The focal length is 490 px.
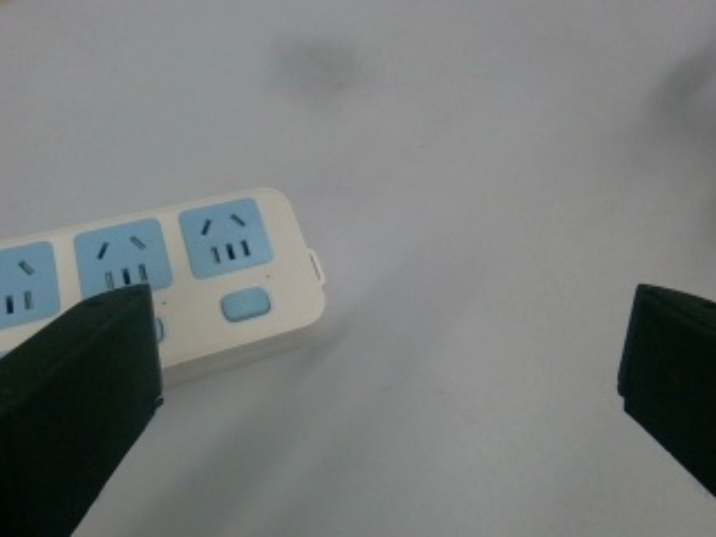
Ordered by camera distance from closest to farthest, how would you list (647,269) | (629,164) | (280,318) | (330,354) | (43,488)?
(43,488) < (280,318) < (330,354) < (647,269) < (629,164)

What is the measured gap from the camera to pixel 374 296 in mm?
242

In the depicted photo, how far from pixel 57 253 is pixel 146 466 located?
9.2 cm

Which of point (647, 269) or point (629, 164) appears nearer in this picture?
point (647, 269)

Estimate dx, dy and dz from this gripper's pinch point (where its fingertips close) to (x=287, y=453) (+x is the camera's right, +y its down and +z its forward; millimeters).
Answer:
(-36, 70, 90)

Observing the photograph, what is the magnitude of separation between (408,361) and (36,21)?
29.4cm

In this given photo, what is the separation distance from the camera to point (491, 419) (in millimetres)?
225

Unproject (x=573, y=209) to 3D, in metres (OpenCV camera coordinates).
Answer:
(0.128, -0.035, 0.290)

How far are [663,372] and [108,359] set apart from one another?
0.089 metres

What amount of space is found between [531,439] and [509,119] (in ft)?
0.646

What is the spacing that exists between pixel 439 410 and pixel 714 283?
0.188 meters

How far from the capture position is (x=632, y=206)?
29.9 centimetres

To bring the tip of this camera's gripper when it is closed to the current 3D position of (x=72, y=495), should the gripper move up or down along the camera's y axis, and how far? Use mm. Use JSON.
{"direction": "down", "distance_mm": 23}

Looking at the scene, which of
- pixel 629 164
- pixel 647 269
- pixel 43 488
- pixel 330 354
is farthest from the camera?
pixel 629 164

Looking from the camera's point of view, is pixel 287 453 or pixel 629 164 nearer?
pixel 287 453

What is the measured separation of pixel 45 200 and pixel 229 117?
0.105 m

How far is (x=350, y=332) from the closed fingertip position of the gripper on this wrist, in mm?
120

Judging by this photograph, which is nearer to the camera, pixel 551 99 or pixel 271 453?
pixel 271 453

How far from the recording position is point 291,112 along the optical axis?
28.6 centimetres

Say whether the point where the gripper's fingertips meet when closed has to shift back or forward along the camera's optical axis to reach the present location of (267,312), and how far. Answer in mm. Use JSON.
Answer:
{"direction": "forward", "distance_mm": 82}

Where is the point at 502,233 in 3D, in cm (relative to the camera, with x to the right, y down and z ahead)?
(8.0, -1.9, 27.3)

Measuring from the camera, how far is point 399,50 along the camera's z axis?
32.7cm

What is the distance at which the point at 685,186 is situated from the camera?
1.033ft

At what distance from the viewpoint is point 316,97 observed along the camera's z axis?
0.295m

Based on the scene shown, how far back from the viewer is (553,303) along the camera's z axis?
25.8 centimetres

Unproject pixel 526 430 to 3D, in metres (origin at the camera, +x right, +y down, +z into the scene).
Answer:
(0.078, 0.075, 0.226)

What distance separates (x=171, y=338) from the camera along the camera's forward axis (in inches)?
7.23
